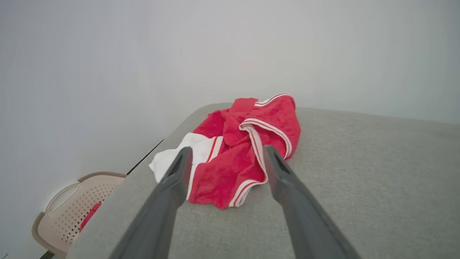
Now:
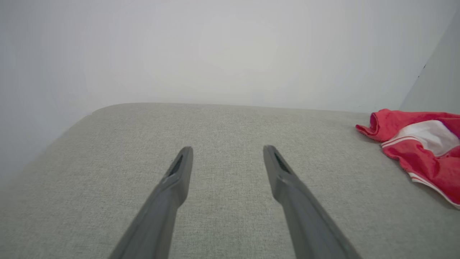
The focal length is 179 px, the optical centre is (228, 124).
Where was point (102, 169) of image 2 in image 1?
hidden
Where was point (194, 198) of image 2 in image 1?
[308, 183]
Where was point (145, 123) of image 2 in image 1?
hidden
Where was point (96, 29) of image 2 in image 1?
[208, 40]
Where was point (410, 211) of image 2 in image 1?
out of view
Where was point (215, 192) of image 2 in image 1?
[326, 182]
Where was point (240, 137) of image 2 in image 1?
[341, 139]
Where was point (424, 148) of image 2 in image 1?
out of view
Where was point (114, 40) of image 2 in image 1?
[221, 49]
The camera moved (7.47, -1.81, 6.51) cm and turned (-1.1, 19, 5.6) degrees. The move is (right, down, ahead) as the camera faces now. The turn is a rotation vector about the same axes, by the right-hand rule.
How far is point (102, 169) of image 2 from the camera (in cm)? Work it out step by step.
In image 1: hidden, so can't triangulate
Estimated depth ~ 25.7 cm
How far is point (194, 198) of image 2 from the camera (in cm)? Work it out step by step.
In image 1: (308, 183)
Lens distortion: small
Corrected for the turn = (308, 183) rotated by (1.1, -19, -5.6) degrees = (248, 170)
Parallax in x = 248 - 194 = 54 px
Pixels from centre = 248 - 228 = 20 px
Depth = (focal length * move right - pixels from centre * move ahead) / parallax = (179 * 7.47 - 20 * 6.51) / 54 = (1337.13 - 130.2) / 54 = 1206.93 / 54 = 22.4 cm
